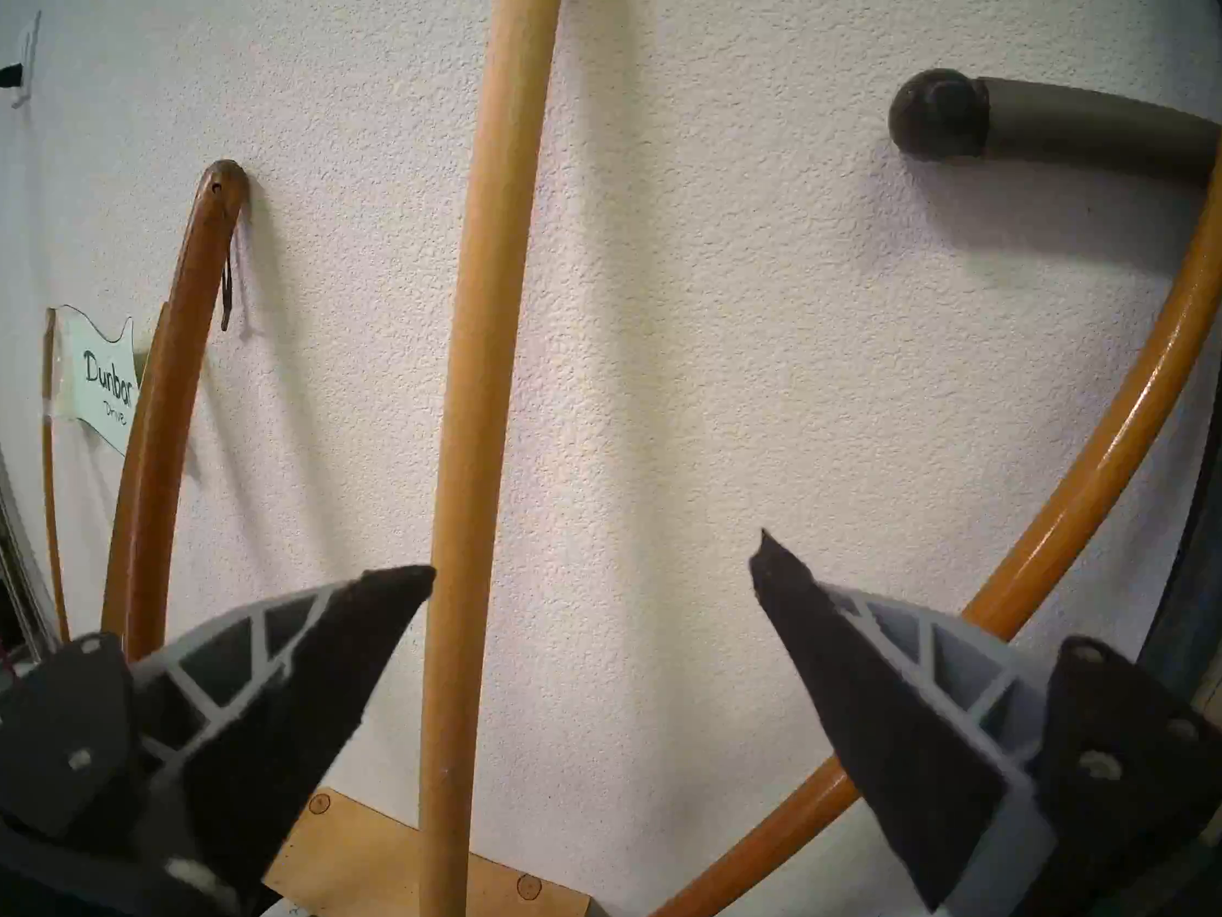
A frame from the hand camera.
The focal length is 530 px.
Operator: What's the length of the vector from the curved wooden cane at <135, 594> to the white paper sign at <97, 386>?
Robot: approximately 298 mm
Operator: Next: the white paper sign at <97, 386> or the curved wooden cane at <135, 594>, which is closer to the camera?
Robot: the curved wooden cane
